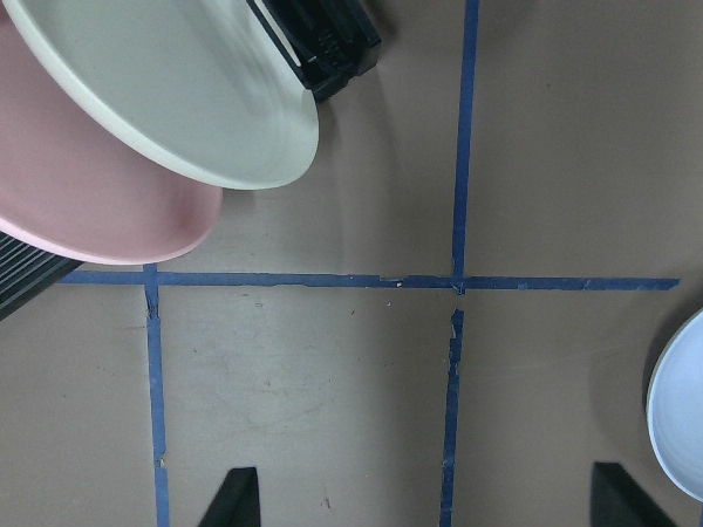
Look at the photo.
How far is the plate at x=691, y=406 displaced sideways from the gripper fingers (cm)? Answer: My estimate is 26cm to the right.
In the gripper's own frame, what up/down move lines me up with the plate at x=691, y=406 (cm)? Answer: Shift 9cm down.
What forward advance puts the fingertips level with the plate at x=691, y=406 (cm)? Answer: Approximately 31cm.
